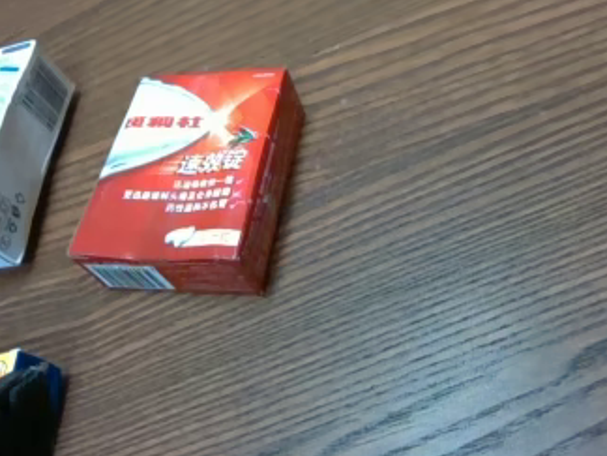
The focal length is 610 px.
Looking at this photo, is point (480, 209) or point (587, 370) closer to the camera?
point (587, 370)

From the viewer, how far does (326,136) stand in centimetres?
25.6

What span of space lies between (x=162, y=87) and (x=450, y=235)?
0.136 m

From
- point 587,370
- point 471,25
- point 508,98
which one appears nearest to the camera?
point 587,370

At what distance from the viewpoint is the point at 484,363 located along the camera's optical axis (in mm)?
191

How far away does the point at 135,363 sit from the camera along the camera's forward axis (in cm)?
23.3

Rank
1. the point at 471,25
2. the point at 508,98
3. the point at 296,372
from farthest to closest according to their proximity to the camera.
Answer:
the point at 471,25 > the point at 508,98 > the point at 296,372

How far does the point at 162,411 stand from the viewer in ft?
0.719

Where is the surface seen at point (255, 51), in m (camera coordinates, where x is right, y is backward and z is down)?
(-0.023, -0.296, -0.087)

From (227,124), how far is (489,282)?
0.114 meters

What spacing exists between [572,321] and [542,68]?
10.6cm

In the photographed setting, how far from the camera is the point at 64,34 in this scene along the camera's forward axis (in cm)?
35.8

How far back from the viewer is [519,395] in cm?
18.3

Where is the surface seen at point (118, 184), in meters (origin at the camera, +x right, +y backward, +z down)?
(-0.072, -0.240, -0.017)

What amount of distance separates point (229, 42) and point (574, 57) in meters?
0.165

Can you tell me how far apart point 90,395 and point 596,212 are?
192 millimetres

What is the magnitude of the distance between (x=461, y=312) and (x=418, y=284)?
0.018m

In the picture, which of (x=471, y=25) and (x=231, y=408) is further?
(x=471, y=25)

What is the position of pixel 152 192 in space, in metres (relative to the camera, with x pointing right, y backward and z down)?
(-0.057, -0.232, -0.014)

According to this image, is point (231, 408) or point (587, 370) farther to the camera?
point (231, 408)

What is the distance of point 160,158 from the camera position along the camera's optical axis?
0.239m

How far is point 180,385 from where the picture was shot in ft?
0.729

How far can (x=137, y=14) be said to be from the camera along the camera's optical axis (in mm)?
345
